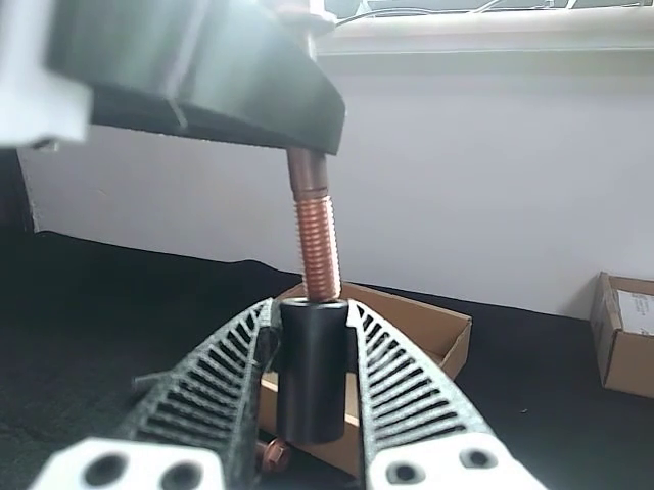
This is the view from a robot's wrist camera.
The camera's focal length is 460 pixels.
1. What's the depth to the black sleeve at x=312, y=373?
12.4 centimetres.
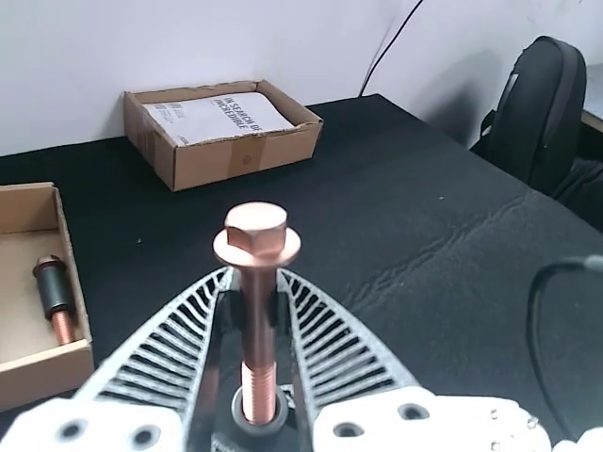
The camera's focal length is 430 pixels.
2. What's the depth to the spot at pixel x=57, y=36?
38.0 centimetres.
